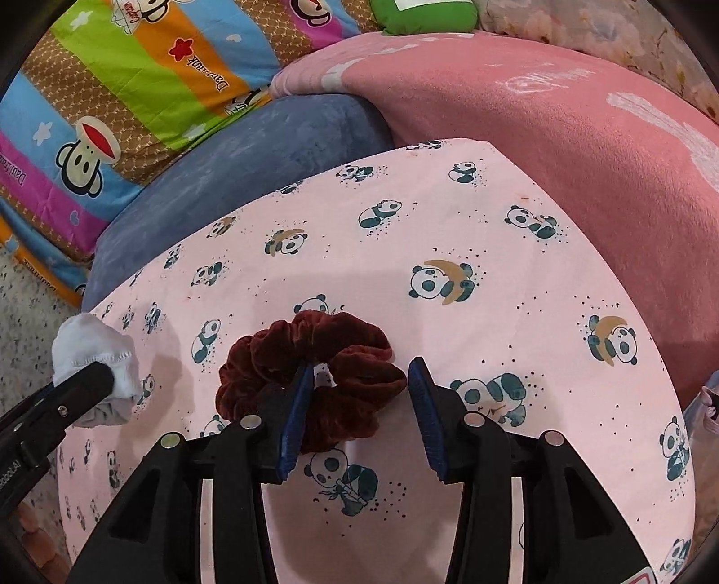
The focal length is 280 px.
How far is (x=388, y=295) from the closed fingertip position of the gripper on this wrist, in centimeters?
4.5

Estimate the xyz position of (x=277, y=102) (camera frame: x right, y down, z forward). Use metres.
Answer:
(-0.215, -0.514, 0.557)

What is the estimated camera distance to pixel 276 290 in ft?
0.556

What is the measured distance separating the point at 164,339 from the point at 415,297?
191 mm

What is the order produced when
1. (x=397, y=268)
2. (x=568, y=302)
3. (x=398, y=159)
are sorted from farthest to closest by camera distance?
(x=398, y=159)
(x=397, y=268)
(x=568, y=302)

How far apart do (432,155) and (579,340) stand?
0.186 m

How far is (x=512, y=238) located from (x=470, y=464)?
129 mm

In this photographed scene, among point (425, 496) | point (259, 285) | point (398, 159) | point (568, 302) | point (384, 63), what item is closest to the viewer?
point (425, 496)

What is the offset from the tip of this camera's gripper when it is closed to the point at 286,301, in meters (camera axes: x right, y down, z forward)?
(-0.045, -0.037, 0.033)

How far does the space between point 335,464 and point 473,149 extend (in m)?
0.253

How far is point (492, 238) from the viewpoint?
0.483 ft

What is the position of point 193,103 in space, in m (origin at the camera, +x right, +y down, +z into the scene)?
(-0.424, -0.504, 0.473)

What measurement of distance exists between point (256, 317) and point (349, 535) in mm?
131

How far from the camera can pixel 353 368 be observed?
102 mm

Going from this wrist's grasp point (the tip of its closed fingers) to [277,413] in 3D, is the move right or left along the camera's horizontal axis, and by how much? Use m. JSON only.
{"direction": "left", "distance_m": 0.028}

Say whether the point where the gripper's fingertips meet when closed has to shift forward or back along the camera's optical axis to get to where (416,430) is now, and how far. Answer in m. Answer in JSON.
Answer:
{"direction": "back", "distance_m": 0.022}

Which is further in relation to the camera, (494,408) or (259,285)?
(259,285)

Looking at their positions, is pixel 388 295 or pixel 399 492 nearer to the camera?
pixel 399 492

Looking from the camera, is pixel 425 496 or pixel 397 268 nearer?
pixel 425 496

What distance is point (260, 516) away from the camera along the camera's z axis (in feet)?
0.156

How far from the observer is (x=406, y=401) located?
0.115 metres

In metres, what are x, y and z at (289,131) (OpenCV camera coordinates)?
(-0.122, -0.291, 0.399)

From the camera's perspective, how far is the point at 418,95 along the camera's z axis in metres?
0.288

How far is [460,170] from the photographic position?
0.623 feet

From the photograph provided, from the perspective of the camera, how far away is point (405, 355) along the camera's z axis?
0.413ft

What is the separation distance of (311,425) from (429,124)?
0.379m

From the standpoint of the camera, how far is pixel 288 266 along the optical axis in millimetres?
178
